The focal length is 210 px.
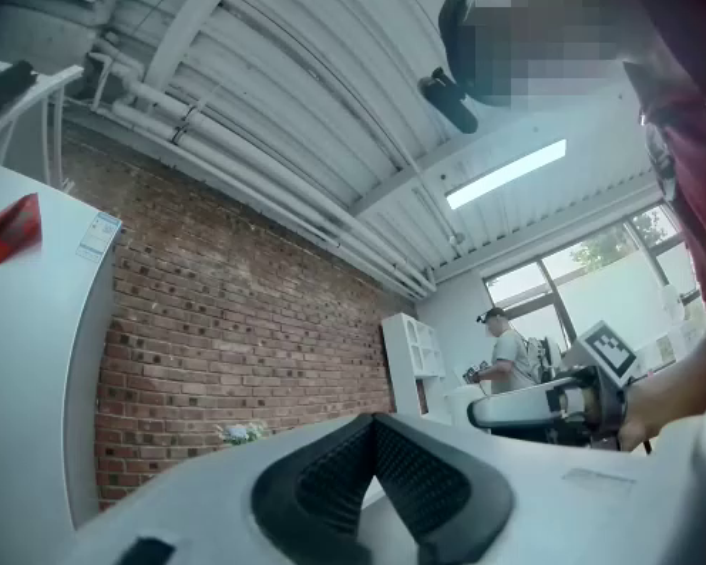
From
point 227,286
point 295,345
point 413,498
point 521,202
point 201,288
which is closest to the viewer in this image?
point 413,498

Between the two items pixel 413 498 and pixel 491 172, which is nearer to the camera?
pixel 413 498

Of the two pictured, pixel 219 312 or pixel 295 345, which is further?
pixel 295 345

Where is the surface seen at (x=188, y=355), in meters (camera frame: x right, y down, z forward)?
(-0.801, 0.325, 0.866)

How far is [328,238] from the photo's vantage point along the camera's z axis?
196.5cm

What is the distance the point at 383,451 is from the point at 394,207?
238.0 centimetres

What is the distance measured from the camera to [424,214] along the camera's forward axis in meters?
2.372

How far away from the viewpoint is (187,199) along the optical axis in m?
1.190

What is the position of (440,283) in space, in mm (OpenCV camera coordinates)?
(1371, 1, 3240)

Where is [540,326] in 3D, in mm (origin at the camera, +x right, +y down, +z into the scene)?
(2625, 540, 2380)

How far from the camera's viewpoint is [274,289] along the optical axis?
145.8cm

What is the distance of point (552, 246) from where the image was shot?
2.545 metres

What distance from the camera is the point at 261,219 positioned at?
1.639 meters

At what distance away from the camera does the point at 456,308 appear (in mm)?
2946

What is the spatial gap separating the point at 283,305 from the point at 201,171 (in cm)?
112.9

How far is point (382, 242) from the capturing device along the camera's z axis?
84.62 inches

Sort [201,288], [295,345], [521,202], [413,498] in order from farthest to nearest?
[521,202] > [295,345] > [201,288] > [413,498]

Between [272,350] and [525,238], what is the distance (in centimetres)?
336.3

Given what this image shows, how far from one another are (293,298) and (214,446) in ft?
3.492

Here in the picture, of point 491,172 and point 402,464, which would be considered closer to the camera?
point 402,464

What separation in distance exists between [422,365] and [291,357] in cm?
138.1

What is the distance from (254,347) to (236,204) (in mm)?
1072

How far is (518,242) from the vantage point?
8.478 feet
